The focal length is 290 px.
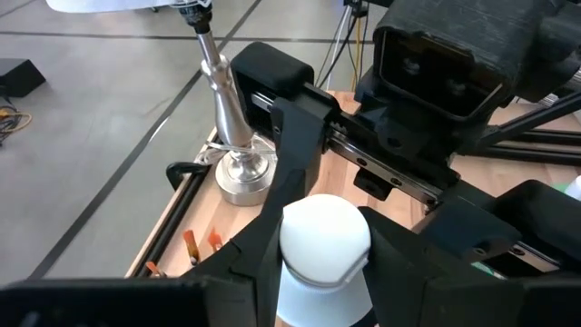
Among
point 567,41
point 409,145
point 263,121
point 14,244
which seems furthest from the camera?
point 14,244

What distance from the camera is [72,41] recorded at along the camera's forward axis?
3.217m

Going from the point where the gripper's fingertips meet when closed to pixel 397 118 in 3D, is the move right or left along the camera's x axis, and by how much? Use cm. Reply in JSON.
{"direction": "right", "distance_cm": 3.7}

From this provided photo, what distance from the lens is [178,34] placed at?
313.3cm

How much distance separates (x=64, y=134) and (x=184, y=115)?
0.897 m

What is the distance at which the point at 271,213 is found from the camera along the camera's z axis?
9.6cm

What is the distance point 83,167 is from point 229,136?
75.11 inches

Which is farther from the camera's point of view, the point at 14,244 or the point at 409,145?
the point at 14,244

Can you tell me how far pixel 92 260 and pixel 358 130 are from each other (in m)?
1.713

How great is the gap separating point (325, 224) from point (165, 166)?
1.918 m

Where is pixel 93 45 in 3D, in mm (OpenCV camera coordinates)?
(-2129, -1286, 3109)

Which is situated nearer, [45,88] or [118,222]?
[118,222]

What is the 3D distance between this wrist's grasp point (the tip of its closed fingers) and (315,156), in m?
0.043

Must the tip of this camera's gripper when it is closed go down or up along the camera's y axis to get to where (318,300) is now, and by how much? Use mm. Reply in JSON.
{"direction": "down", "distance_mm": 25}

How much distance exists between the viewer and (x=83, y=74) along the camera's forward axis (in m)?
2.729

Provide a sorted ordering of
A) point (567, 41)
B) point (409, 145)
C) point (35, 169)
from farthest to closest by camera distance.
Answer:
1. point (35, 169)
2. point (409, 145)
3. point (567, 41)

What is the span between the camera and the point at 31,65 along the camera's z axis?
2.578 metres

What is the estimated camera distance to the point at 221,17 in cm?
328.2

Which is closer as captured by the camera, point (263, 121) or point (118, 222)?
point (263, 121)

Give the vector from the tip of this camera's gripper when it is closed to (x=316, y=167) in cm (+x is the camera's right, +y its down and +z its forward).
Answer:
(0.2, -1.8, 4.9)

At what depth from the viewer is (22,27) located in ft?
11.736

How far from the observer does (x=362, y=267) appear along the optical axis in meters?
0.095

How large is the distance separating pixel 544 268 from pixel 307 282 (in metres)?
0.110

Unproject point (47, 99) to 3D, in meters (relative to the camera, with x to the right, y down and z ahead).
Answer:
(-2.091, -0.569, 2.477)

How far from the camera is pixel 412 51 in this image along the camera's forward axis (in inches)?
4.13

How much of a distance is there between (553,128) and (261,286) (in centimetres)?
74.3

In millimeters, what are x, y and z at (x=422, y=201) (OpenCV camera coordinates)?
(64, 17, 145)
